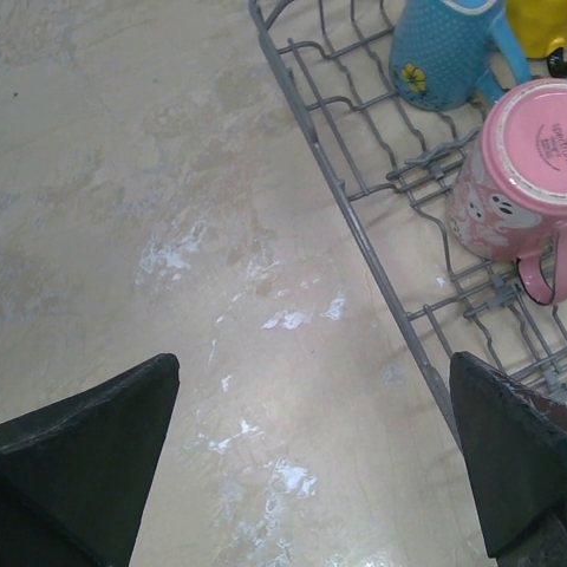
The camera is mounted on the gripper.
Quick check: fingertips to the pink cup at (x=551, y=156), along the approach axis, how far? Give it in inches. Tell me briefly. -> Still 5.9 inches.
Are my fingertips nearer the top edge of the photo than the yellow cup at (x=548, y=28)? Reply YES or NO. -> NO.
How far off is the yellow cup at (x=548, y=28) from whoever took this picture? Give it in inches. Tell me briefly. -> About 14.3 inches.
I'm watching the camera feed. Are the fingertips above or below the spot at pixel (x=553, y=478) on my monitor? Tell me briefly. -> The fingertips appear above the spot at pixel (x=553, y=478) in the picture.
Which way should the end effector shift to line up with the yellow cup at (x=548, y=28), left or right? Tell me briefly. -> Looks like right.
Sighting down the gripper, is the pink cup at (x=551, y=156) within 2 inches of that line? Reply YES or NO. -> NO
